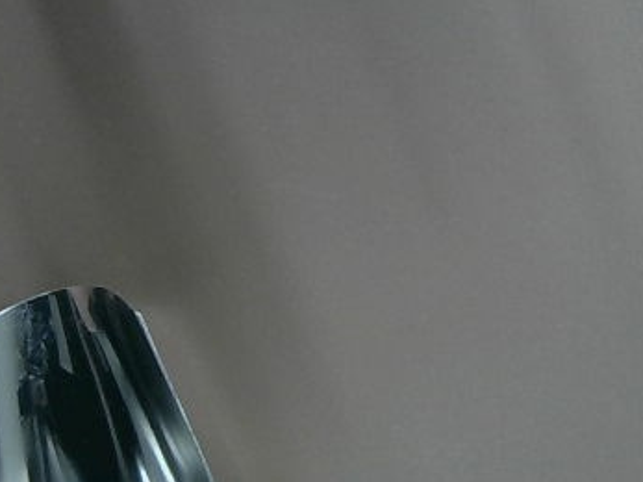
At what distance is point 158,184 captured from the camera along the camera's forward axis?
0.982 ft

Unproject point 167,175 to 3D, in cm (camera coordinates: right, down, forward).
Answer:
(-5.3, -2.3, 29.9)

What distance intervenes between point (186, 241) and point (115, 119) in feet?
0.160

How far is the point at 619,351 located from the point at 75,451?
185 millimetres

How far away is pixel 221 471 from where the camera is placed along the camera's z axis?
1.002ft

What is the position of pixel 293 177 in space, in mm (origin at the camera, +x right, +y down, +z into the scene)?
(-10, -22, 297)

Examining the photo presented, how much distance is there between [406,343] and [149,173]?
10.8 centimetres

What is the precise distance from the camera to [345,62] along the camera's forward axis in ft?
0.962

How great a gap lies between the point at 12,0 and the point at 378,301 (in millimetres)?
164

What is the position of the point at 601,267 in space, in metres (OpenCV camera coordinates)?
(0.096, 0.009, 0.293)

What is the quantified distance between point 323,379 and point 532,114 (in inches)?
4.58

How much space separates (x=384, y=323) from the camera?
29.8 cm

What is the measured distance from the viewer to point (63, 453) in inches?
10.83

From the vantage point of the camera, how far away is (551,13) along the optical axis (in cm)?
28.8

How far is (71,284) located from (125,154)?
0.050 meters

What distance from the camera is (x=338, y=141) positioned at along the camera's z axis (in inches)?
11.61

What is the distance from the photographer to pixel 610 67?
0.946ft

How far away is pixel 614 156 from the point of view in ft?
0.952
